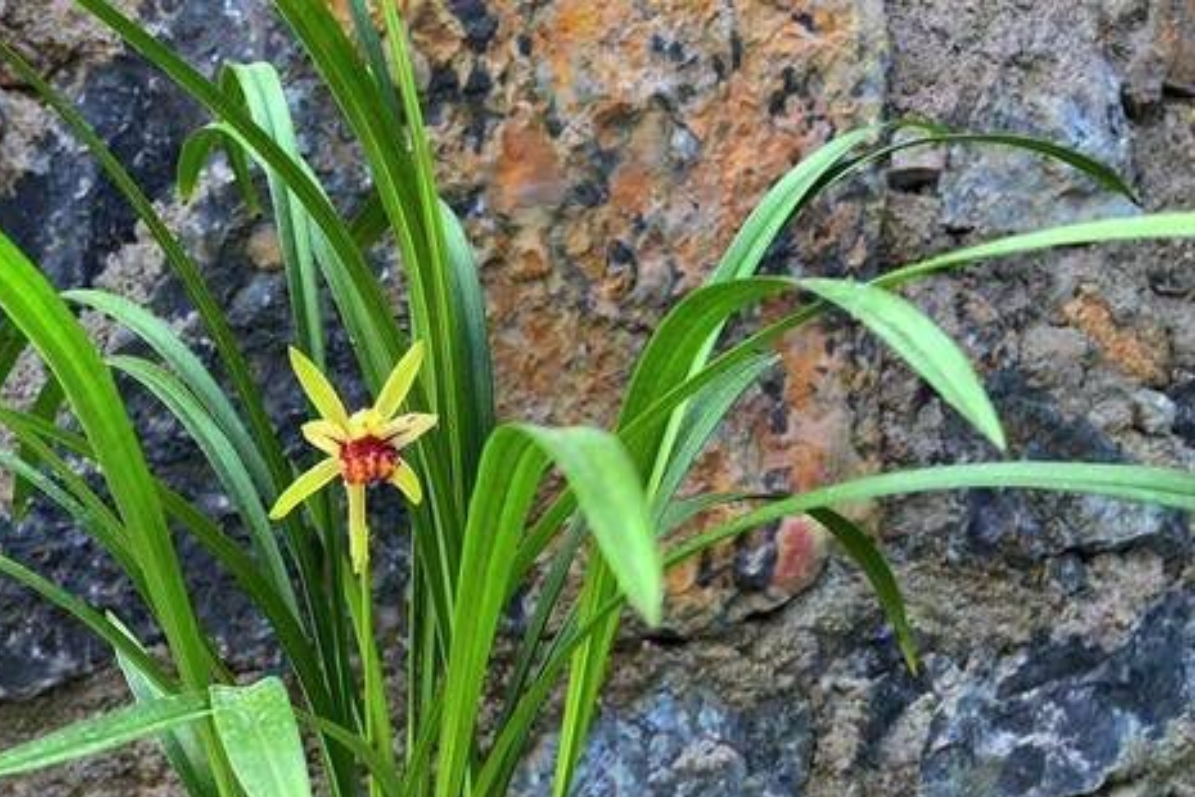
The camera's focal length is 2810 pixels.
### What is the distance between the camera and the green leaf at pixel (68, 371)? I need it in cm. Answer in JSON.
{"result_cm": 68.3}

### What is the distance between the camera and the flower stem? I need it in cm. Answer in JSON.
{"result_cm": 77.6}

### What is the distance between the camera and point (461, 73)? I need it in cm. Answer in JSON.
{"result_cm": 92.2}

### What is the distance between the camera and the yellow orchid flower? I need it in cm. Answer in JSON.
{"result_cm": 71.1}

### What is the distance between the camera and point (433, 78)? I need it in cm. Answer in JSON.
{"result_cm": 92.0}

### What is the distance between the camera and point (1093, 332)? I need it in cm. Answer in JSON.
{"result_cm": 100.8}

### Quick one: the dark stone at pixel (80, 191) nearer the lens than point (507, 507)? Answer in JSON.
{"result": false}

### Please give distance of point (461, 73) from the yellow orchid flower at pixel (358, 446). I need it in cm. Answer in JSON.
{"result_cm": 24.7}

